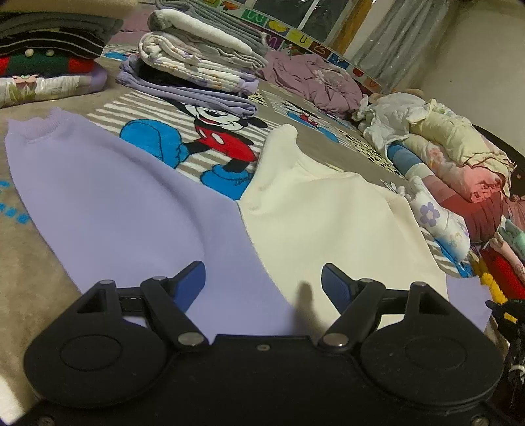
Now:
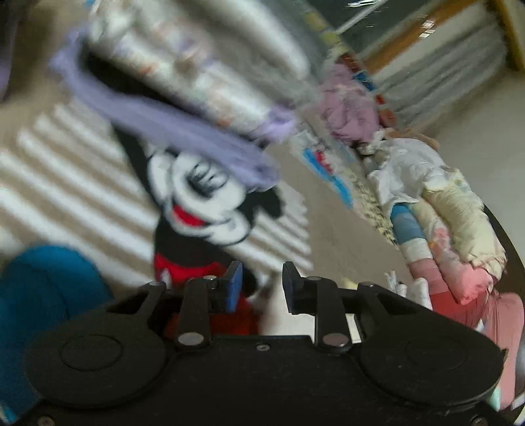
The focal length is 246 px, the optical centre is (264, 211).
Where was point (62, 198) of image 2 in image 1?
[148, 110]
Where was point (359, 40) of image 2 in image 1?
[320, 29]
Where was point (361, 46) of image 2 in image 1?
[325, 33]
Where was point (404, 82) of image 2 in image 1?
[372, 50]
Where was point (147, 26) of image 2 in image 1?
[167, 49]
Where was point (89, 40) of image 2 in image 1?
[141, 58]
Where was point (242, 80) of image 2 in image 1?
[221, 63]
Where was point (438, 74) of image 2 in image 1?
[399, 32]
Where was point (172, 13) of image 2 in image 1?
[177, 40]
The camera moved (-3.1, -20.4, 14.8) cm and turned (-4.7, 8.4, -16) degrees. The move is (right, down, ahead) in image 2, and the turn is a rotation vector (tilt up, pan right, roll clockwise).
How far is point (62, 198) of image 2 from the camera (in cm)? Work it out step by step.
In image 1: (148, 110)
Lens distortion: too large to triangulate
Depth ≈ 11.4 cm
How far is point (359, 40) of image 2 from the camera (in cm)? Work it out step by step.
In image 1: (320, 29)
Lens distortion: too large to triangulate
Depth ≈ 121.9 cm
